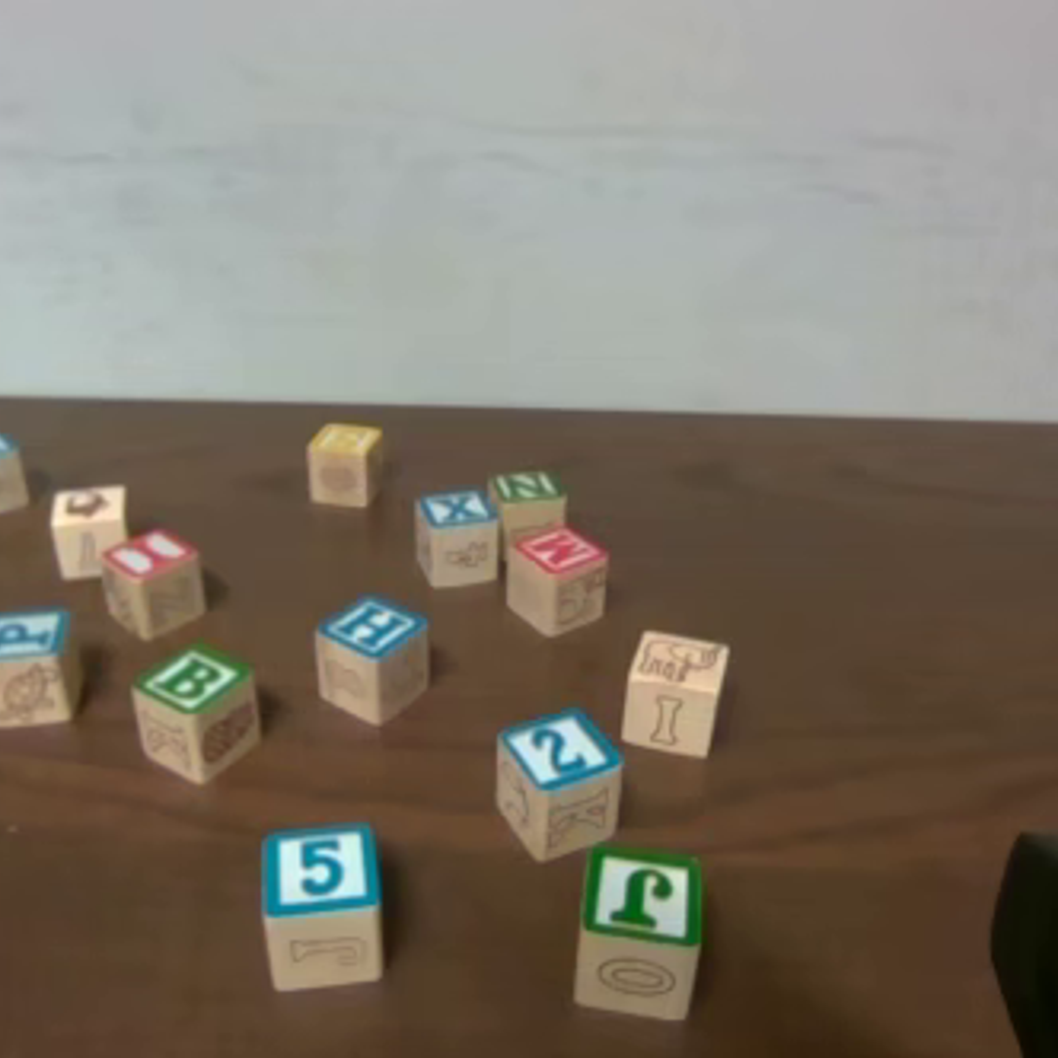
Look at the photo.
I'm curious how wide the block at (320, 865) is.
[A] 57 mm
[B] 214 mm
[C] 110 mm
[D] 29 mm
[D]
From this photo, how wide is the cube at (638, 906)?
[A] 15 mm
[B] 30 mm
[B]
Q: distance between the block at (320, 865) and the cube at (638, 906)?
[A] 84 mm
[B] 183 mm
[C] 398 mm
[A]
